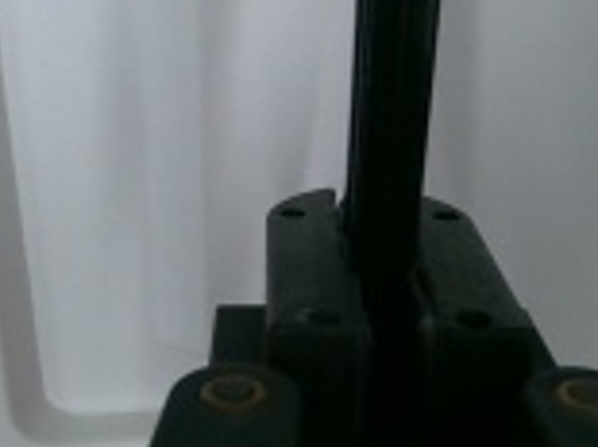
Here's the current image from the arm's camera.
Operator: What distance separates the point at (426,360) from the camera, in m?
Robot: 0.078 m, roughly.
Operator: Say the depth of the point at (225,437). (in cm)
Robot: It's about 6.7 cm away.
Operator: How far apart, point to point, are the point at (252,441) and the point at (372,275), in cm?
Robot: Estimated: 2.8 cm.
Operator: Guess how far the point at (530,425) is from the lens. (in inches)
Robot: Somewhere near 2.8 in.
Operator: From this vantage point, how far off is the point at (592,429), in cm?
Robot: 6.9 cm or so.
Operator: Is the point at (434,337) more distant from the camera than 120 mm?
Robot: no
